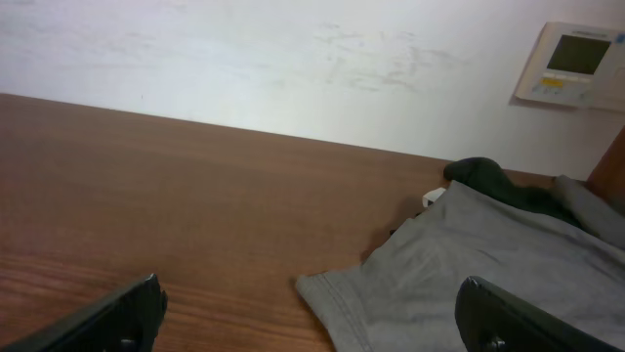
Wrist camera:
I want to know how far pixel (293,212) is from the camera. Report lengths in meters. Roughly 0.416 metres.
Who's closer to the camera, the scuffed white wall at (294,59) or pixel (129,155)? Pixel (129,155).
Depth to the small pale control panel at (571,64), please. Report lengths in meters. Roughly 0.531 metres.
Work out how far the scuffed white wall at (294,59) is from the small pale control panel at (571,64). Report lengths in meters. Roughly 0.473 metres.
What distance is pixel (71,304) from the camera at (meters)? Roughly 0.262 metres.
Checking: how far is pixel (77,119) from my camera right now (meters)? Roughly 0.565 metres.
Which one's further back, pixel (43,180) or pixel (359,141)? Pixel (359,141).
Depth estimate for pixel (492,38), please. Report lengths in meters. Roughly 0.533 metres.
